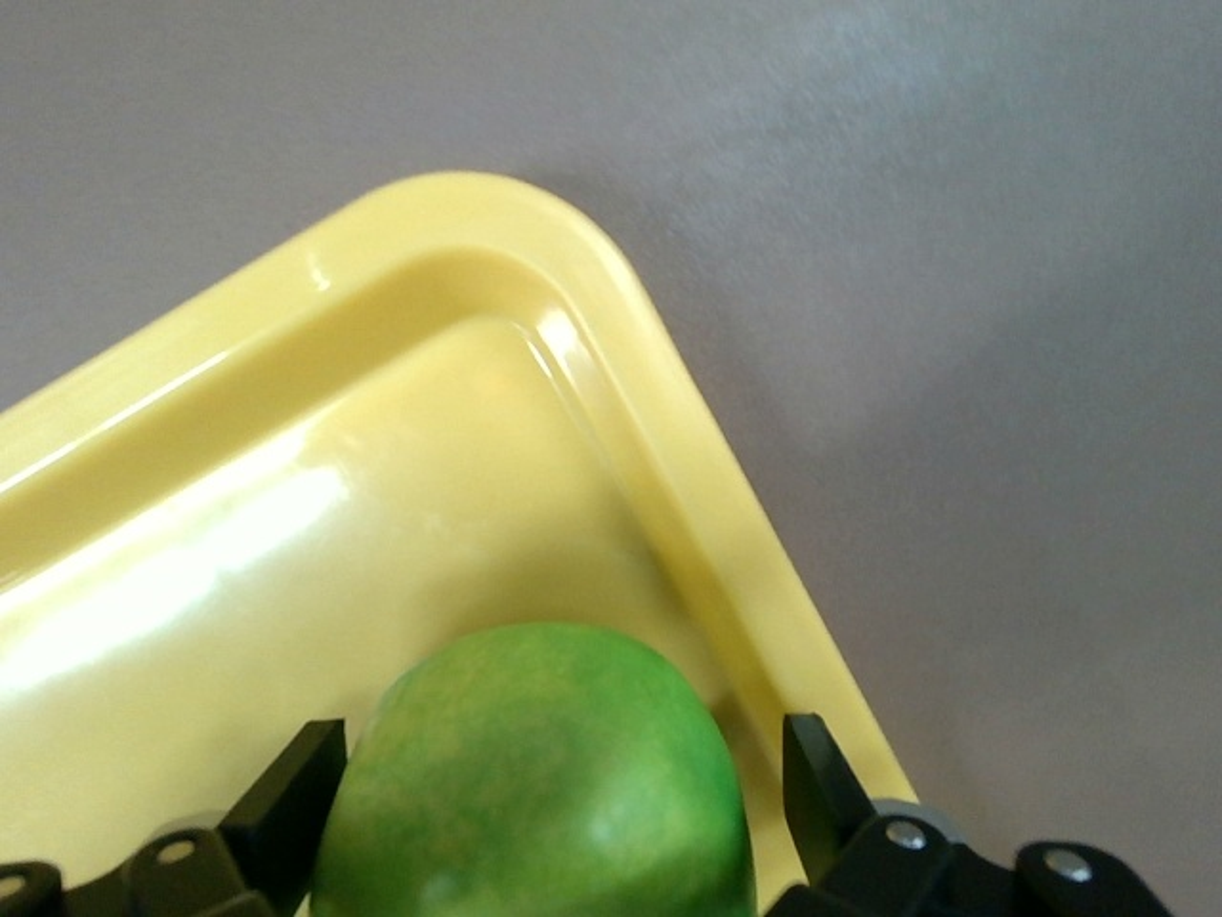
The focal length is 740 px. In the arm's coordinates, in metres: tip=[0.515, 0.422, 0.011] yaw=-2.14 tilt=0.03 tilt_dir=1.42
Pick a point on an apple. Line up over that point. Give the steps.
Apple: pixel (537, 782)
Where the gripper would land: (572, 701)
Offset right in the picture ≈ 0.000 m
Offset up in the picture ≈ 0.020 m (as if seen from straight overhead; perspective puts the point's pixel below the landing spot)
Picture right, in the arm's axes = (cos(yaw), sin(yaw)) = (cos(-2.14), sin(-2.14)) = (-0.539, -0.842)
Picture up, in the arm's axes = (-sin(yaw), cos(yaw)) = (0.842, -0.539)
Move = offset right · picture right + offset up · picture up = 0.000 · (-0.539, -0.842) + 0.020 · (0.842, -0.539) = (0.017, -0.011) m
Target = tip + move = (0.515, 0.422) + (0.017, -0.011) = (0.532, 0.411) m
Length of the move = √(0.017² + (-0.011)²) = 0.02025 m
Lined up before moving (within 0.02 m)? 0.02025 ≥ 0.02, so no
